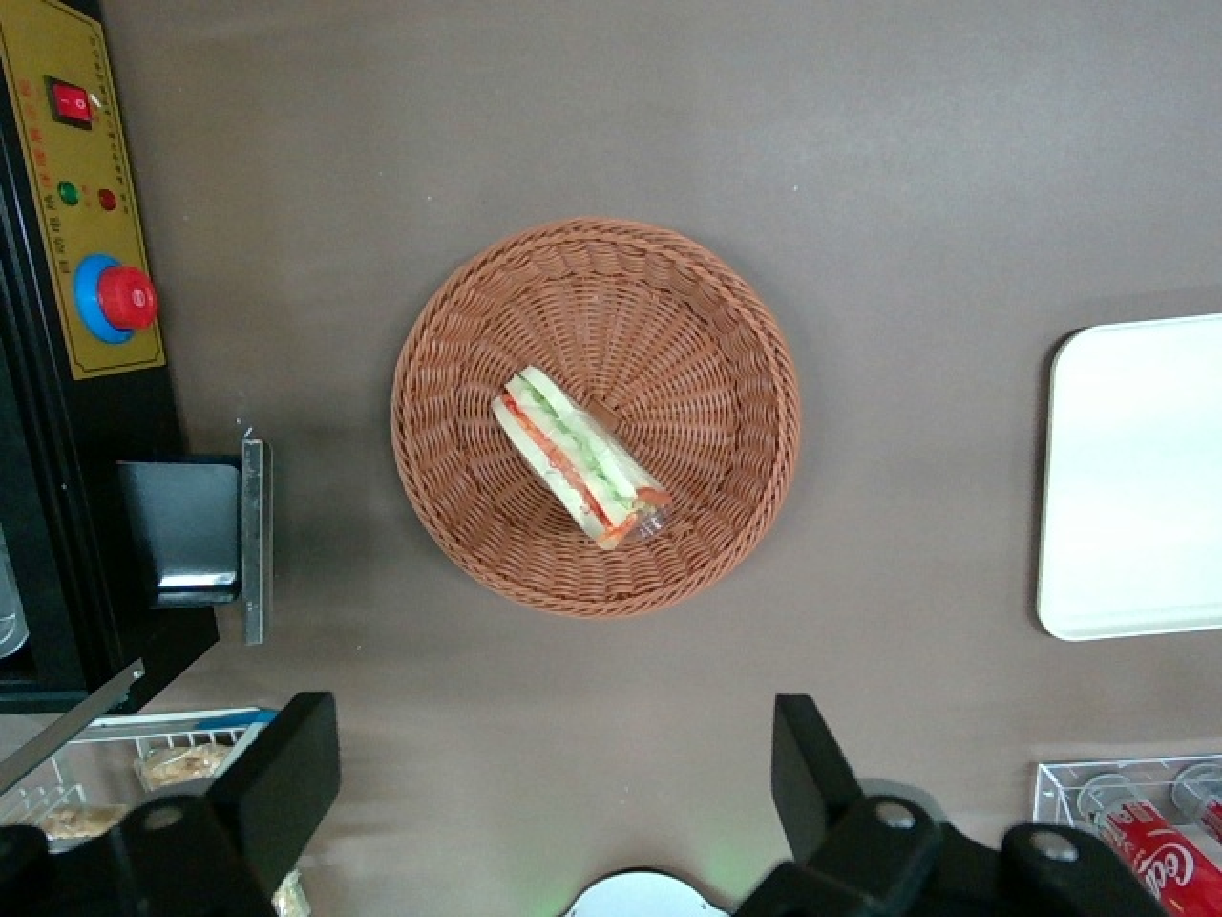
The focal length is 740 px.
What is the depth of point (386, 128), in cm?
53.0
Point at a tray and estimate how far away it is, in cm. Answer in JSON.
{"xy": [1138, 476], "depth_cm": 59.0}
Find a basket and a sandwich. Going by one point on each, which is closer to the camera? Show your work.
Basket: at (461, 383), depth: about 56.5 cm
Sandwich: at (577, 461), depth: about 49.8 cm
Comparison: 49.8 < 56.5
Closer to the camera: sandwich
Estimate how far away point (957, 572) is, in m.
0.62
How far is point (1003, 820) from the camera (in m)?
0.69
